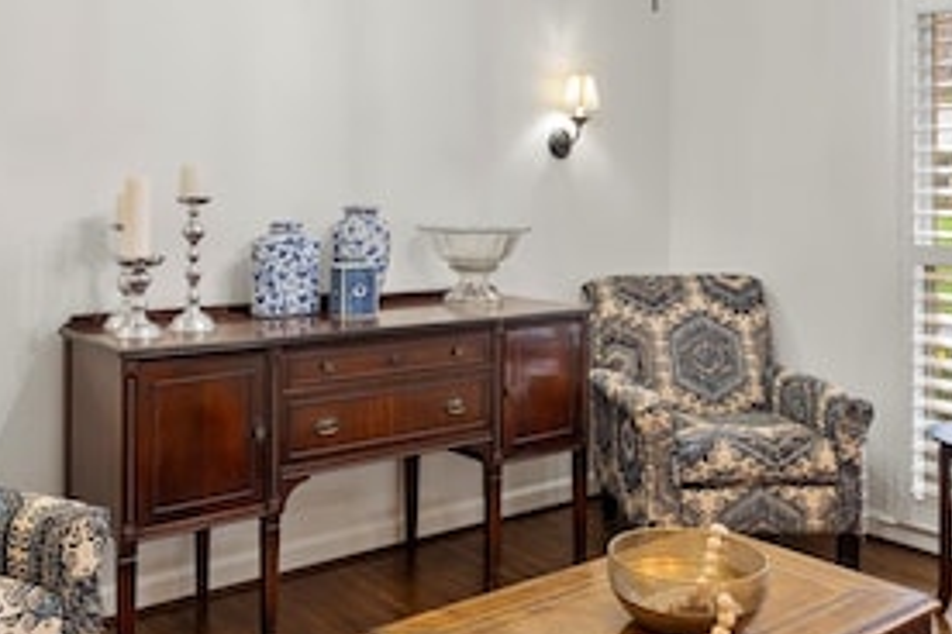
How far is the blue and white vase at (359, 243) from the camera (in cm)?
346.1
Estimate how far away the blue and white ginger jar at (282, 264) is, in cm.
337.5
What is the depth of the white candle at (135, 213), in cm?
295.9
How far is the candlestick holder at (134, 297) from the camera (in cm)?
298.8
